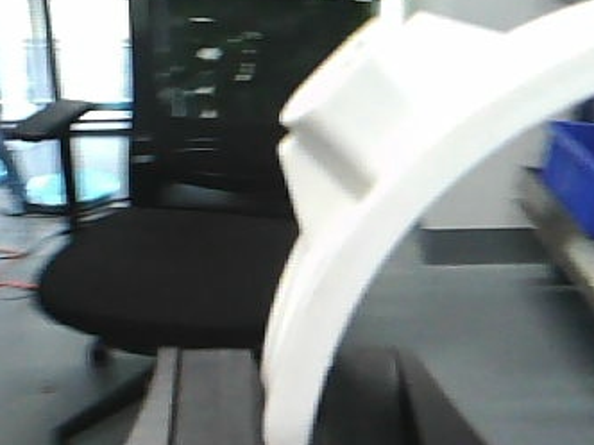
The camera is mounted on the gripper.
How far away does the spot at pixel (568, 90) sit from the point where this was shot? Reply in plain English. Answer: The camera is 0.08 metres from the spot at pixel (568, 90).
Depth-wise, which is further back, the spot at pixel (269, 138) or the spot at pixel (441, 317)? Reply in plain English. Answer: The spot at pixel (441, 317) is farther.
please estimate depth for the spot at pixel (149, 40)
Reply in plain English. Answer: It's 1.82 metres away.
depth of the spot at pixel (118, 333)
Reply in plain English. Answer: Its depth is about 1.50 metres.
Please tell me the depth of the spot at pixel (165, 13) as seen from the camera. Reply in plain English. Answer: It's about 1.80 metres away.
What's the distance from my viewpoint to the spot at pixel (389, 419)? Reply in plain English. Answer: About 0.09 metres.
